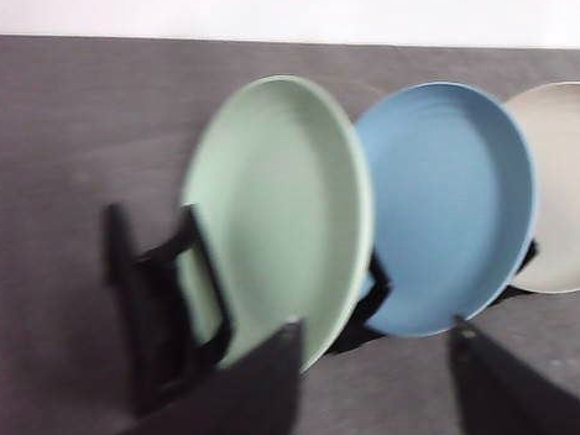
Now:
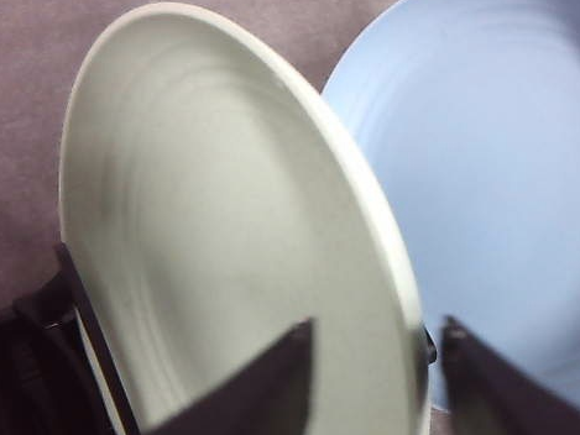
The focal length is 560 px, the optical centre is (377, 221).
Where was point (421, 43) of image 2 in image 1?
[393, 127]
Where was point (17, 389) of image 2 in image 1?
[149, 295]
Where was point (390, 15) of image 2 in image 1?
[376, 111]
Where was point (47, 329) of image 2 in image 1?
[167, 269]
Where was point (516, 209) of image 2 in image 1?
[446, 212]
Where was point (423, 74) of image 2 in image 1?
[395, 144]
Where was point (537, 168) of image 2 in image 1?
[456, 187]
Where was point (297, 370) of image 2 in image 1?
on the gripper
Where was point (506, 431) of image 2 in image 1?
on the gripper
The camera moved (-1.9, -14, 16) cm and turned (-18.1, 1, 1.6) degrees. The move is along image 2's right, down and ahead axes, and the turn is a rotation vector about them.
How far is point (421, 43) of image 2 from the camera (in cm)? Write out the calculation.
Same point in image 1: (393, 127)
Lens distortion: small
Without the rotation = (393, 127) rotated by (18.1, -1, -1.6) degrees = (379, -72)
Disparity in y = -72 - 43 = -115 px
Pixels from centre = -72 - 221 = -293 px
Depth = (focal length × move down - pixels from centre × move ahead) / disparity = (560 × (-14) - (-293) × 16) / (-115) = (-7840 - (-4688)) / (-115) = -3152 / (-115) = 27.4 cm
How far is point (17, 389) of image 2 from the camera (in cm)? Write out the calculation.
Same point in image 1: (149, 295)
Lens distortion: small
Without the rotation = (149, 295) rotated by (18.1, -1, -1.6) degrees = (136, 123)
Disparity in y = 123 - 389 = -266 px
Pixels from centre = 123 - 221 = -98 px
Depth = (focal length × move down - pixels from centre × move ahead) / disparity = (560 × (-14) - (-98) × 16) / (-266) = (-7840 - (-1568)) / (-266) = -6272 / (-266) = 23.6 cm
